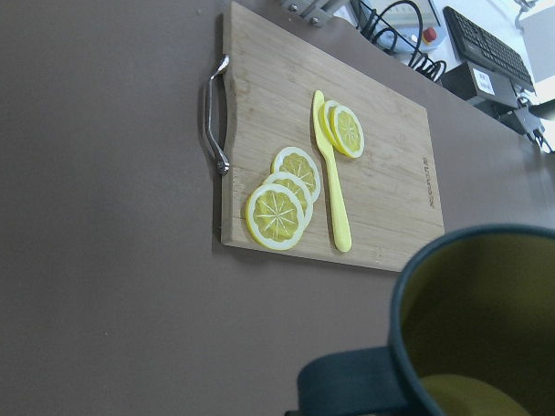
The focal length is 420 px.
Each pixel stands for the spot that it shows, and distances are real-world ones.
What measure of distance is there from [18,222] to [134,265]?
0.250 ft

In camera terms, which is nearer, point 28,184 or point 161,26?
point 28,184

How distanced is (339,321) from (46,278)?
0.855 ft

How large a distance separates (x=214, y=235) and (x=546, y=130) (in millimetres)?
1092

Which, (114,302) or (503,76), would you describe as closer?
(114,302)

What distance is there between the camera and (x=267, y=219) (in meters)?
0.355

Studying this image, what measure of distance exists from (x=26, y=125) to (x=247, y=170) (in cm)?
16.5

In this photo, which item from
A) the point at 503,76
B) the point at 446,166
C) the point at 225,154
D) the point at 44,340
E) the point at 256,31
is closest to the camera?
the point at 44,340

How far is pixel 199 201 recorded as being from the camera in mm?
346

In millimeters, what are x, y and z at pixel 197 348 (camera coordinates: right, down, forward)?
(-59, 103, 313)

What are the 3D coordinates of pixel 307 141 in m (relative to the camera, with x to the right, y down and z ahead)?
(0.030, -0.066, 0.423)

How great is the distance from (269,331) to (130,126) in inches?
7.84

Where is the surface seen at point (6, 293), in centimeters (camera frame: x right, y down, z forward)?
(-15.7, 4.9, 24.6)

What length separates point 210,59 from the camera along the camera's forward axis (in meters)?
0.392

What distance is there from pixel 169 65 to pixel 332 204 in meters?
0.195

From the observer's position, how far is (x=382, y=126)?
520mm

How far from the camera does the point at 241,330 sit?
340 mm

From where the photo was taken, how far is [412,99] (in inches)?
24.17

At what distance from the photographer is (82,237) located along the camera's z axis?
0.922 ft

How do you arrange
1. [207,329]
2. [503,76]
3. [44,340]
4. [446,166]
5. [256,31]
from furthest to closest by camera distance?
[503,76]
[446,166]
[256,31]
[207,329]
[44,340]

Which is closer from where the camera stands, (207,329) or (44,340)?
(44,340)

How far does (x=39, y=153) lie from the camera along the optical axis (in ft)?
0.910

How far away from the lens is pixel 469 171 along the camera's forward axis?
679 millimetres
